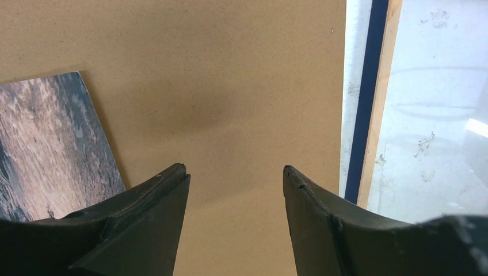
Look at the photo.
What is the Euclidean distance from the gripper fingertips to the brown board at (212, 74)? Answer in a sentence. From the end effector fingertips to the brown board at (212, 74) it is 3.5 inches.
